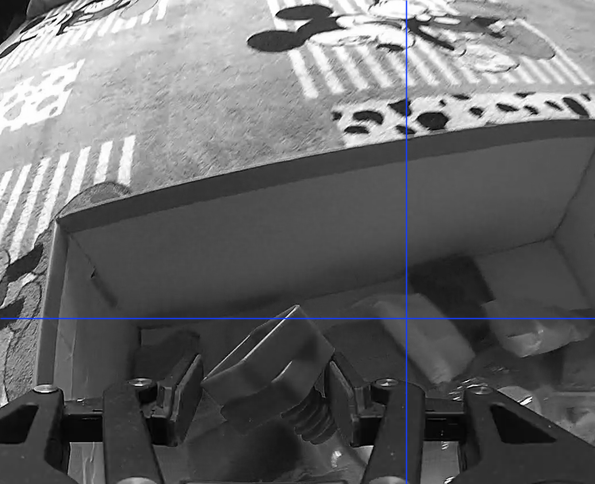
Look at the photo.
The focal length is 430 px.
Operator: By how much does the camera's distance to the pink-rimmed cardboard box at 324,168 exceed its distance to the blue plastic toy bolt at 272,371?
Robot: 5 centimetres.
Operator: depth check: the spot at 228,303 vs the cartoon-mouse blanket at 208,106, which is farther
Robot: The cartoon-mouse blanket at 208,106.
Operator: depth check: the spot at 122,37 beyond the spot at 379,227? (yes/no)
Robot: Yes.
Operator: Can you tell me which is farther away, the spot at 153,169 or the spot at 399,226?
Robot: The spot at 153,169.
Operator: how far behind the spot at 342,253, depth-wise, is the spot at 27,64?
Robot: 33 centimetres.
